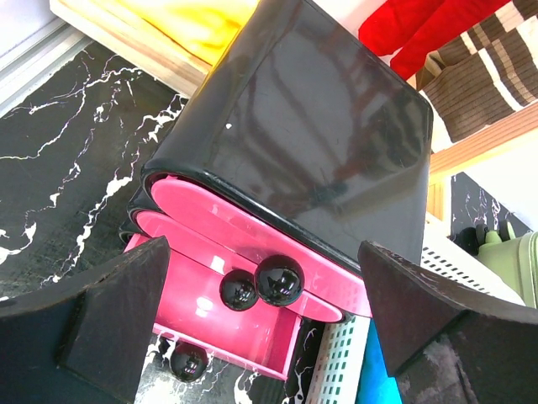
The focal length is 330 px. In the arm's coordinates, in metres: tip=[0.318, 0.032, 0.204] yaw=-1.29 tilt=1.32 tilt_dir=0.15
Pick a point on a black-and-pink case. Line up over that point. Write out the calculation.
Black-and-pink case: at (294, 127)
Going straight down, the gripper lands at: (170, 298)
Error right in the picture ≈ 0.022 m
Error up in the picture ≈ 0.081 m
Picture right, in the arm's axes = (cos(yaw), sin(yaw)) = (cos(-1.29), sin(-1.29)) = (0.277, -0.961)
Picture up, in the arm's axes = (-sin(yaw), cos(yaw)) = (0.961, 0.277)
Move = error right × picture right + error up × picture up = 0.022 × (0.277, -0.961) + 0.081 × (0.961, 0.277) = (0.084, 0.001) m
Target = tip + move = (0.318, 0.032) + (0.084, 0.001) = (0.402, 0.033) m
Distance to move = √(0.084² + 0.001²) = 0.084 m
Lined up before moving (within 0.02 m)? 0.084 ≥ 0.02, so no
